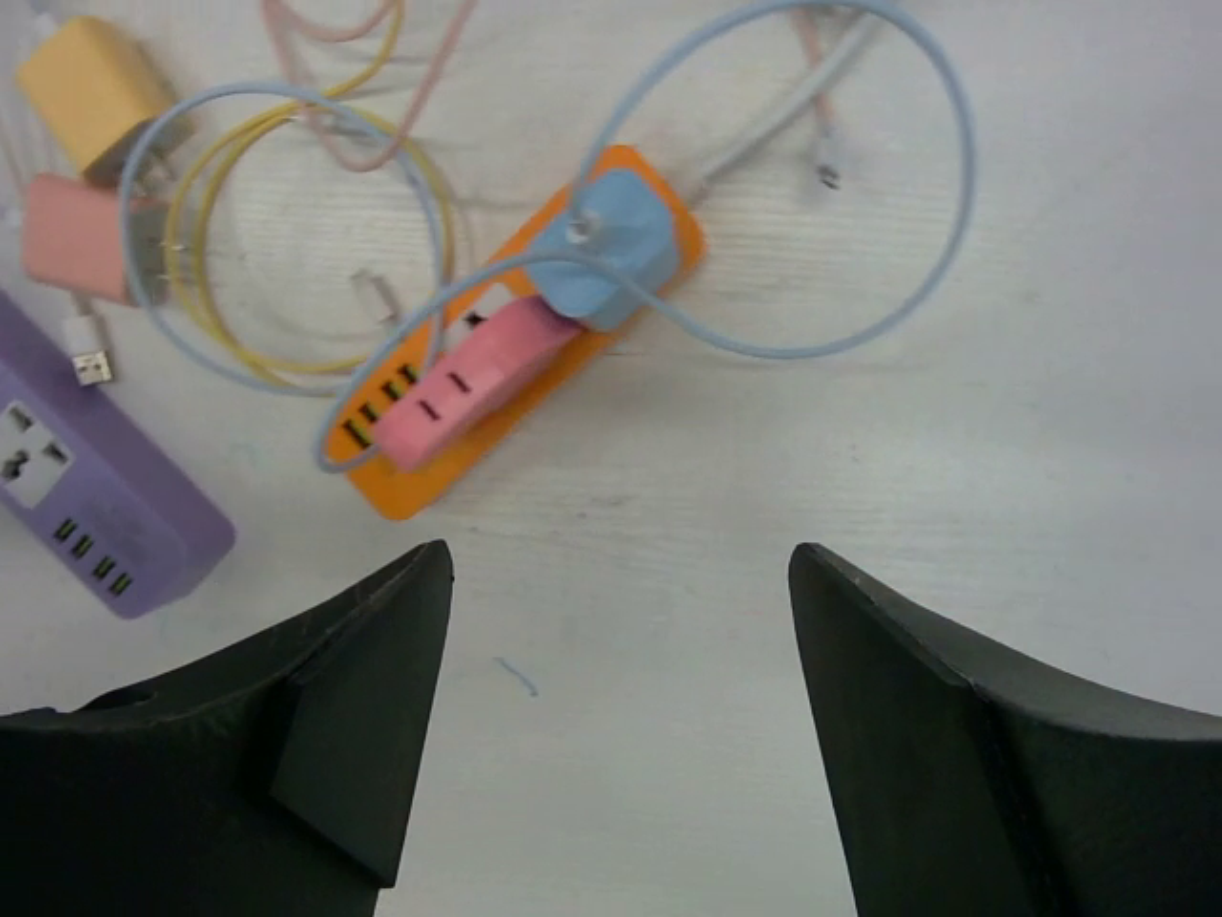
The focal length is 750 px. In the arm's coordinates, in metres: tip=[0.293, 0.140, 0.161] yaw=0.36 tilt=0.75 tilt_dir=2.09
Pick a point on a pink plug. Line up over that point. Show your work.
Pink plug: pixel (510, 344)
Going straight down, the gripper lands at: (678, 462)
Offset right in the picture ≈ -0.042 m
Offset up in the picture ≈ 0.045 m
Picture right, in the arm's axes = (cos(yaw), sin(yaw)) = (cos(0.36), sin(0.36)) = (0.936, 0.352)
Picture up, in the arm's axes = (-sin(yaw), cos(yaw)) = (-0.352, 0.936)
Move = offset right * picture right + offset up * picture up = -0.042 * (0.936, 0.352) + 0.045 * (-0.352, 0.936) = (-0.055, 0.027) m
Goal = tip + move = (0.293, 0.140) + (-0.055, 0.027) = (0.238, 0.167) m
Distance to move = sqrt((-0.055)^2 + 0.027^2) = 0.061 m
Lined up before moving (within 0.02 m)? 0.061 >= 0.02, so no
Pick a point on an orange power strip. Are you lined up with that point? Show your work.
Orange power strip: pixel (396, 491)
Going straight down, the gripper lands at: (678, 462)
Offset right in the picture ≈ -0.103 m
Offset up in the picture ≈ -0.008 m
Picture right, in the arm's axes = (cos(yaw), sin(yaw)) = (cos(0.36), sin(0.36)) = (0.936, 0.352)
Picture up, in the arm's axes = (-sin(yaw), cos(yaw)) = (-0.352, 0.936)
Move = offset right * picture right + offset up * picture up = -0.103 * (0.936, 0.352) + (-0.008) * (-0.352, 0.936) = (-0.094, -0.044) m
Goal = tip + move = (0.293, 0.140) + (-0.094, -0.044) = (0.199, 0.096) m
Distance to move = sqrt((-0.094)^2 + (-0.044)^2) = 0.104 m
Lined up (within 0.02 m)? 0.104 >= 0.02, so no
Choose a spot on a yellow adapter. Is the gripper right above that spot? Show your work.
Yellow adapter: pixel (90, 81)
Going straight down, the gripper lands at: (678, 462)
Offset right in the picture ≈ -0.212 m
Offset up in the picture ≈ 0.142 m
Picture right, in the arm's axes = (cos(yaw), sin(yaw)) = (cos(0.36), sin(0.36)) = (0.936, 0.352)
Picture up, in the arm's axes = (-sin(yaw), cos(yaw)) = (-0.352, 0.936)
Move = offset right * picture right + offset up * picture up = -0.212 * (0.936, 0.352) + 0.142 * (-0.352, 0.936) = (-0.248, 0.058) m
Goal = tip + move = (0.293, 0.140) + (-0.248, 0.058) = (0.045, 0.198) m
Distance to move = sqrt((-0.248)^2 + 0.058^2) = 0.255 m
Lined up (within 0.02 m)? 0.255 >= 0.02, so no
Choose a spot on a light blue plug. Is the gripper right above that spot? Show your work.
Light blue plug: pixel (631, 218)
Going straight down, the gripper lands at: (678, 462)
Offset right in the picture ≈ -0.008 m
Offset up in the picture ≈ 0.080 m
Picture right, in the arm's axes = (cos(yaw), sin(yaw)) = (cos(0.36), sin(0.36)) = (0.936, 0.352)
Picture up, in the arm's axes = (-sin(yaw), cos(yaw)) = (-0.352, 0.936)
Move = offset right * picture right + offset up * picture up = -0.008 * (0.936, 0.352) + 0.080 * (-0.352, 0.936) = (-0.036, 0.072) m
Goal = tip + move = (0.293, 0.140) + (-0.036, 0.072) = (0.257, 0.212) m
Distance to move = sqrt((-0.036)^2 + 0.072^2) = 0.080 m
Lined up (within 0.02 m)? 0.080 >= 0.02, so no
